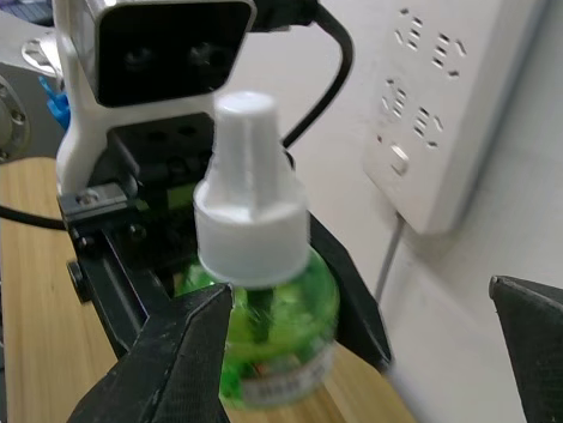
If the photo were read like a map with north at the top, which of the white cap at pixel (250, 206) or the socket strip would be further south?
the white cap
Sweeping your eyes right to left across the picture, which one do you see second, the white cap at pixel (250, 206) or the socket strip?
the white cap
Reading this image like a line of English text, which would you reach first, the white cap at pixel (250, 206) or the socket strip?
the white cap
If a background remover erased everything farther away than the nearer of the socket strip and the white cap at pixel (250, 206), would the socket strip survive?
no
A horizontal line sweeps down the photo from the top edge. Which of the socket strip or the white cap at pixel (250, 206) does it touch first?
the socket strip
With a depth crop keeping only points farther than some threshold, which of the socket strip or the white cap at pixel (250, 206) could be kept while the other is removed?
the socket strip
